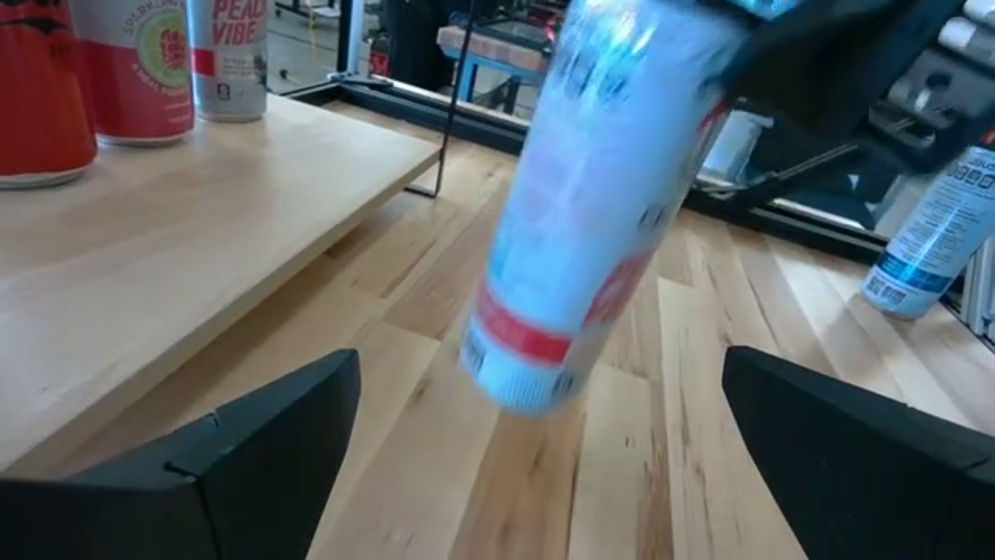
Input: What's the distance from my viewpoint to the red can at (47,134)?
Output: Around 9.1 in.
Input: what move, relative to the hand itself, reaches the canned beverage at (223,94)
Output: Approximately 8.1 in to the left, 2.4 in up and 10.9 in forward.
Input: vertical offset, wrist-cam image, gripper line to the red can at (47,134)
Output: Move 1.7 in up.
Input: How far sideways must you move the gripper to be aligned with the red can at (47,134)?
Output: 8.7 in to the left, roughly.
